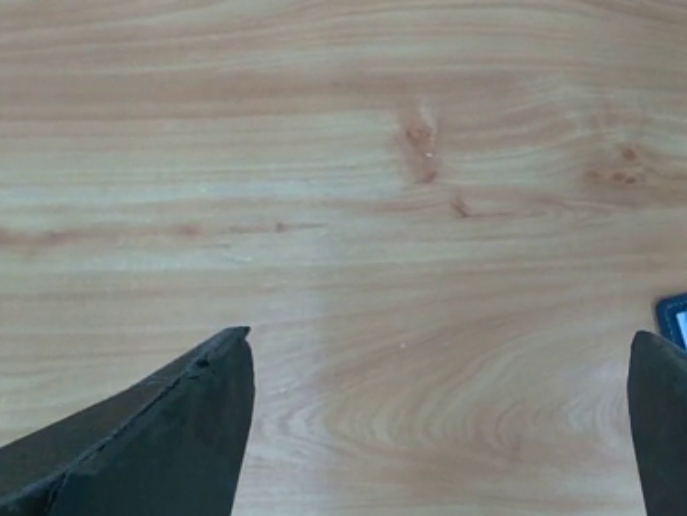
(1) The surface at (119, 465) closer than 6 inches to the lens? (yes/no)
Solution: Yes
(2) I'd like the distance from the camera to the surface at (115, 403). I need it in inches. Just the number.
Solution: 4.3
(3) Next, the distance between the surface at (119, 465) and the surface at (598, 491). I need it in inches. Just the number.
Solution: 10.8
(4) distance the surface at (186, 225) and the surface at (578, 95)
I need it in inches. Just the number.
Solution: 7.0
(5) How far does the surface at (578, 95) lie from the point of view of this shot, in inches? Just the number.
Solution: 13.2
